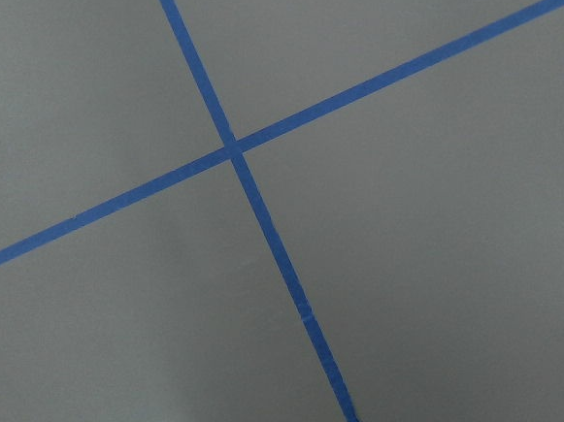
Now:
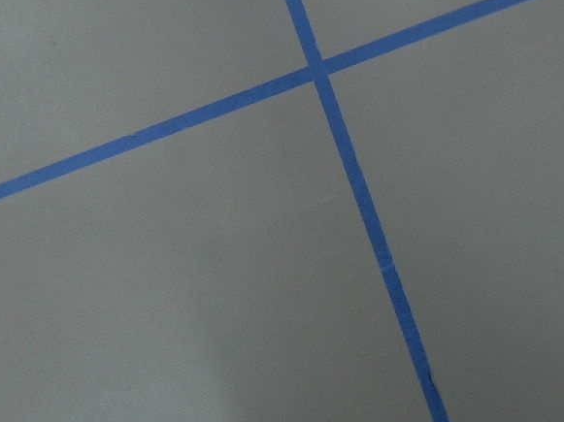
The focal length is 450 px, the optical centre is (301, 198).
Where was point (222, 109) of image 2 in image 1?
[152, 189]
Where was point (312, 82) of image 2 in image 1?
[229, 160]
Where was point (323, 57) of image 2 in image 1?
[237, 138]
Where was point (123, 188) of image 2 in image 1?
[69, 265]
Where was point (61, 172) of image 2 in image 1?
[12, 255]
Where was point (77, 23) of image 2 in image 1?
[19, 123]
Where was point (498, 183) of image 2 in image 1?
[396, 236]
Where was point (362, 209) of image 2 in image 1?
[282, 267]
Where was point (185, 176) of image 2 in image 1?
[124, 250]
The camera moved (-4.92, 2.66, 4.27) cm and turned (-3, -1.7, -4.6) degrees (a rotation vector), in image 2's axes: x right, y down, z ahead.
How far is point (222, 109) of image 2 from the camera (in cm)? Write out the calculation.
In image 1: (152, 189)
Lens distortion: small
Without the rotation = (152, 189) rotated by (3, 1.7, 4.6) degrees = (168, 154)
Parallax in x = 168 - 222 = -54 px
Pixels from centre = 168 - 301 = -133 px
Depth = (focal length * move right - pixels from centre * move ahead) / parallax = (450 * (-4.92) - (-133) * 4.27) / (-54) = (-2214 - (-567.91)) / (-54) = -1646.09 / (-54) = 30.5 cm
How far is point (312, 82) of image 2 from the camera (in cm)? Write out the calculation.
In image 1: (229, 160)
Lens distortion: small
Without the rotation = (229, 160) rotated by (3, 1.7, 4.6) degrees = (246, 131)
Parallax in x = 246 - 312 = -66 px
Pixels from centre = 246 - 301 = -55 px
Depth = (focal length * move right - pixels from centre * move ahead) / parallax = (450 * (-4.92) - (-55) * 4.27) / (-66) = (-2214 - (-234.85)) / (-66) = -1979.15 / (-66) = 30.0 cm
